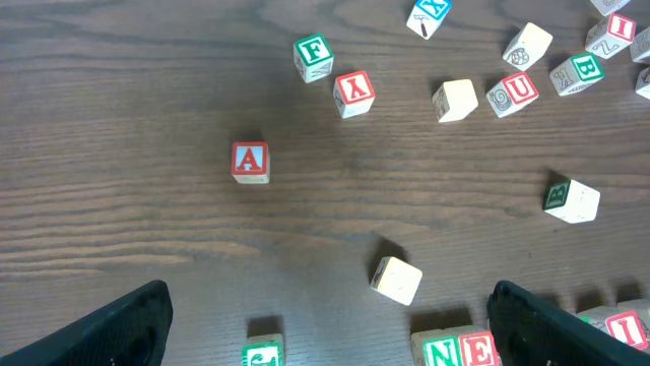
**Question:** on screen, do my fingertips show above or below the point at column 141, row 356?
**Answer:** The fingertips appear above the point at column 141, row 356 in the photo.

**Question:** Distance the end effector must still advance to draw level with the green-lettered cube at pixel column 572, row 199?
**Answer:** Approx. 0.20 meters.

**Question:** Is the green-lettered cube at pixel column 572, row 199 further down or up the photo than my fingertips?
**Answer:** In the photo, the green-lettered cube at pixel column 572, row 199 appears further up.

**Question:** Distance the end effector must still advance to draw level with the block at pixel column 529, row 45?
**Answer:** Approx. 0.30 meters.

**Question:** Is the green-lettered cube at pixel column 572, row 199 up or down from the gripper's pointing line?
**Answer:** Move the gripper down.

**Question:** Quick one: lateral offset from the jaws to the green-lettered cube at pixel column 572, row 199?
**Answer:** About 0.23 meters right, I think.

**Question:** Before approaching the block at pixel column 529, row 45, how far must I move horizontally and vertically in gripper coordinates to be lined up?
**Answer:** Move the gripper 0.21 meters right and 0.05 meters up.

